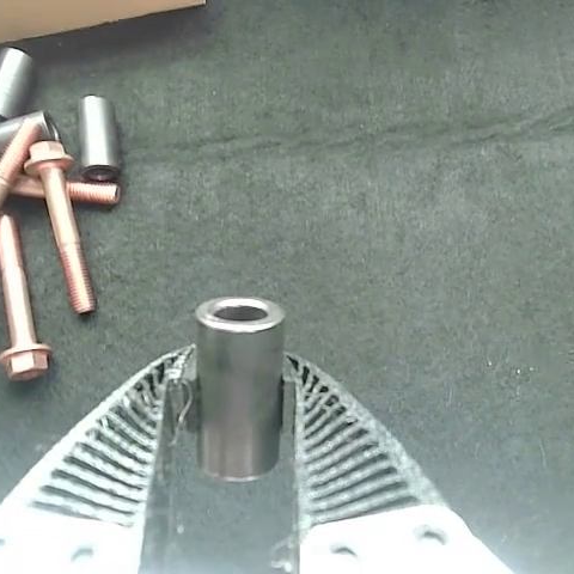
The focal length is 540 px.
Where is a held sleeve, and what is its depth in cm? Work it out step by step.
Position in the image: (239, 419)
Edge pixels: (239, 298), (239, 480)
Apparent size = 480 − 298 = 182 px
Actual size ≈ 4.0 cm
Depth = focal length × actual size ÷ apparent size = 540 × 4.0 ÷ 182 = 11.9 cm
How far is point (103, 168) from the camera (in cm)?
25.1
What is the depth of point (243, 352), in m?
0.110
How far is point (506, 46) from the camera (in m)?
0.260
